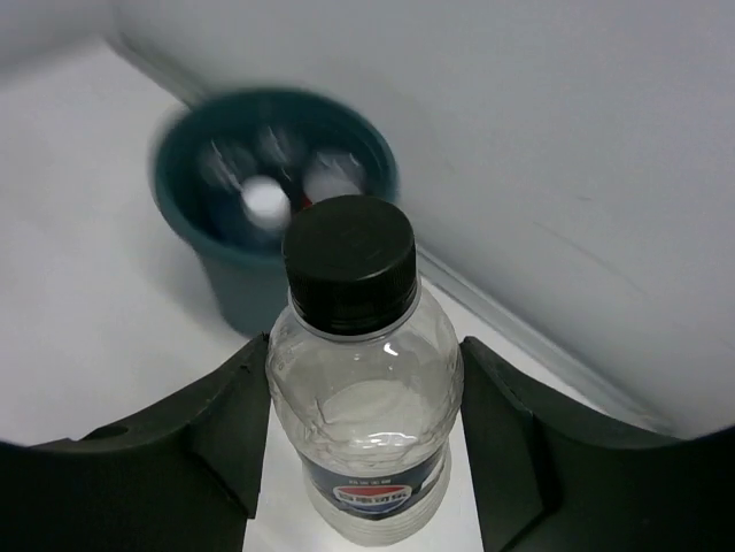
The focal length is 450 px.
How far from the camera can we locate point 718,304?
515 mm

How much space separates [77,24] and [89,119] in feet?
0.875

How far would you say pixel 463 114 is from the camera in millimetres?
566

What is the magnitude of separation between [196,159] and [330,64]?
0.288 meters

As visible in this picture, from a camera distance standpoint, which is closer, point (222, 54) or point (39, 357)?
point (39, 357)

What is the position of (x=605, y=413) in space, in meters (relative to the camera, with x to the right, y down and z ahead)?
(0.323, 0.185, 0.630)

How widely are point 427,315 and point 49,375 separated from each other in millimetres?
571

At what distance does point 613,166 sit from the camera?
0.493 m

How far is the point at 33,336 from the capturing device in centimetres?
54.2

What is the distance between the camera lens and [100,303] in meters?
0.578

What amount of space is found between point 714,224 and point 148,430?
0.559m

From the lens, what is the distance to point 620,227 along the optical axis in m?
0.531

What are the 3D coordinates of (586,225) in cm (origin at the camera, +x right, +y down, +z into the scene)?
(26.1, -6.9, 55.8)

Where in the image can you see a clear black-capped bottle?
(365,380)

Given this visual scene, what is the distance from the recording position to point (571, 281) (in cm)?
62.4

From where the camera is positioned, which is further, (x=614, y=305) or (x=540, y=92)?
(x=614, y=305)

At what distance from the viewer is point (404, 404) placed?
0.386 ft

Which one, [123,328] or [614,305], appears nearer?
[123,328]
